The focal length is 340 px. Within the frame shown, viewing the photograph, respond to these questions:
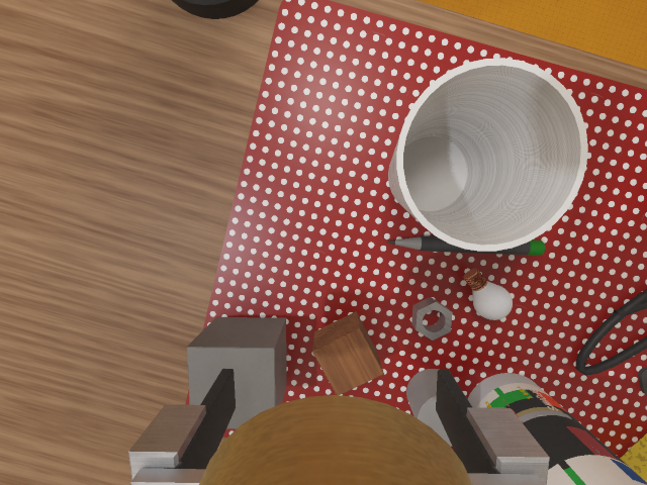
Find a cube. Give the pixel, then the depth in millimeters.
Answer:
(347,354), 230 millimeters

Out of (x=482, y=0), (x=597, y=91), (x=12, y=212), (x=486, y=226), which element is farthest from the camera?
(x=482, y=0)

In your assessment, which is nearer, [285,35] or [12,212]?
[285,35]

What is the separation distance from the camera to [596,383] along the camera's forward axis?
0.877 feet

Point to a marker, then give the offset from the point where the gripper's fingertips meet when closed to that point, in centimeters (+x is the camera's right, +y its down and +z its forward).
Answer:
(443, 247), offset (8.1, -6.7, 8.2)

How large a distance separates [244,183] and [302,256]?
7.0cm

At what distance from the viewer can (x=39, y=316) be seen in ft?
0.889

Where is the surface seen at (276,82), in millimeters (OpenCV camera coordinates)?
(-34, -116, 245)

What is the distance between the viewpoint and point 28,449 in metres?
0.286

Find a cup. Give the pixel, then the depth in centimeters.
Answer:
(490,155), 21.5 centimeters

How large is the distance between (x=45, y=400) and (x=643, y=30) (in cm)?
143.2

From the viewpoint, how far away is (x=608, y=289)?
258 mm

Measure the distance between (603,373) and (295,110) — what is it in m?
0.312

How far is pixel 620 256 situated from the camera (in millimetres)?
255

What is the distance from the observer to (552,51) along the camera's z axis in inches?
9.40

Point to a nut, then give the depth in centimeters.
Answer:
[436,327], 25.7 centimeters

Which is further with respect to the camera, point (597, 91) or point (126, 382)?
point (126, 382)

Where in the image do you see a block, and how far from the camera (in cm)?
(249, 361), 21.3 cm

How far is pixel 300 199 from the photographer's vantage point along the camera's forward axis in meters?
0.255

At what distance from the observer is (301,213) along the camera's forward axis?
25.6 cm

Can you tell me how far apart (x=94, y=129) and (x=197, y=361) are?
7.37 inches

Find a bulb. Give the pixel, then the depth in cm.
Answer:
[488, 296], 23.8 cm

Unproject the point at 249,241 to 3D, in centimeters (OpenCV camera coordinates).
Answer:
(-5.7, 0.0, 25.9)
